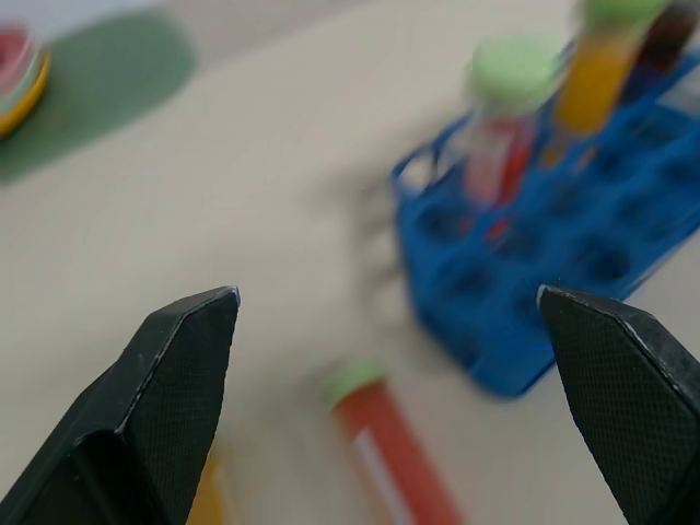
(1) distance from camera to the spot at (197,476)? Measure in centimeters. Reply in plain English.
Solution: Somewhere near 7.5cm.
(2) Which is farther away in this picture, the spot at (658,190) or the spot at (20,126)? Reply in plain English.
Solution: It's the spot at (20,126).
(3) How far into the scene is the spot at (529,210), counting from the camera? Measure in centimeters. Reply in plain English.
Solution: Somewhere near 21.7cm.
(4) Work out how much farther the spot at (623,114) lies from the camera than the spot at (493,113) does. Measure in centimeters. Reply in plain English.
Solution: 6.7cm.
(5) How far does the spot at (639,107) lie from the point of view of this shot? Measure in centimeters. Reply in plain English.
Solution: Looks like 24.4cm.
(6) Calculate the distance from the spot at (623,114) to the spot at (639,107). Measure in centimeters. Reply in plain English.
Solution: They're about 1.0cm apart.
